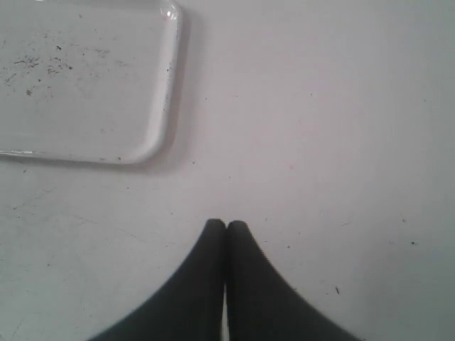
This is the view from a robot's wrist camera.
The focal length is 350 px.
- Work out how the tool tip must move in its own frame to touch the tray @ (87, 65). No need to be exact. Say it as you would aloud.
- left: thirteen centimetres / up: four centimetres / forward: twenty-five centimetres
